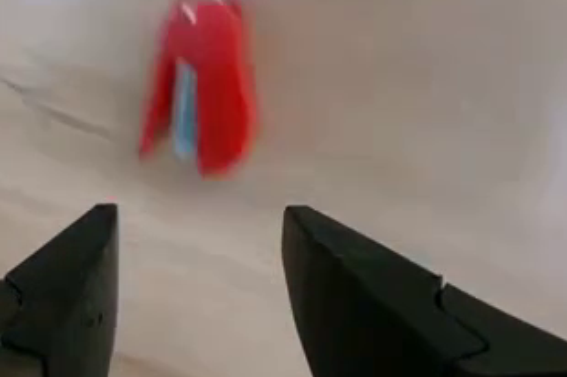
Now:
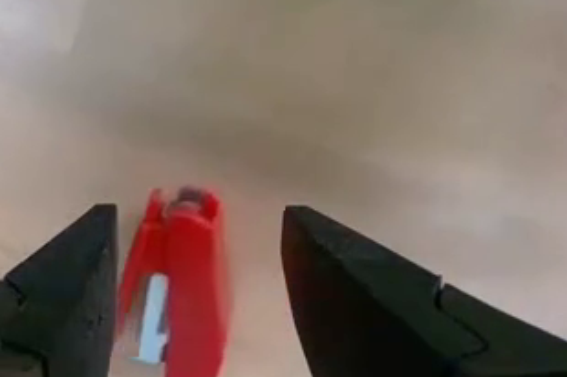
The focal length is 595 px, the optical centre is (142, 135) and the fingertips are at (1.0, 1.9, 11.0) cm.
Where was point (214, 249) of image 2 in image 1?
[237, 44]
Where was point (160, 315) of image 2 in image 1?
[190, 105]
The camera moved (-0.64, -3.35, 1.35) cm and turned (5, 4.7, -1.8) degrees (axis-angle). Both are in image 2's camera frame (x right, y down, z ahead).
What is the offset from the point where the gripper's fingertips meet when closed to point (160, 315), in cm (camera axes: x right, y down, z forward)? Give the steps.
In image 1: (190, 105)
Lens distortion: small
Corrected for the turn = (190, 105) rotated by (-5, -4.7, 1.8) degrees = (141, 158)
Disparity in y = 158 - 315 = -157 px
Pixels from centre = 158 - 135 = 23 px
Depth = (focal length · move down - pixels from centre · move ahead) / disparity = (595 · (-3.35) - 23 · 1.35) / (-157) = (-1993.25 - 31.05) / (-157) = -2024.3 / (-157) = 12.9 cm
Right of the camera = (x - centre x) · depth / focal length = (160 - 142) · 12.9 / 595 = 0.4 cm
Down from the camera = (y - centre y) · depth / focal length = (315 - 135) · 12.9 / 595 = 3.9 cm
Offset = (right, down, depth) - fingertips = (0.4, 3.9, 12.9) - (1.0, 1.9, 11.0) = (-0.6, 2.0, 1.9) cm
Would the fingertips close on that exact spot? no
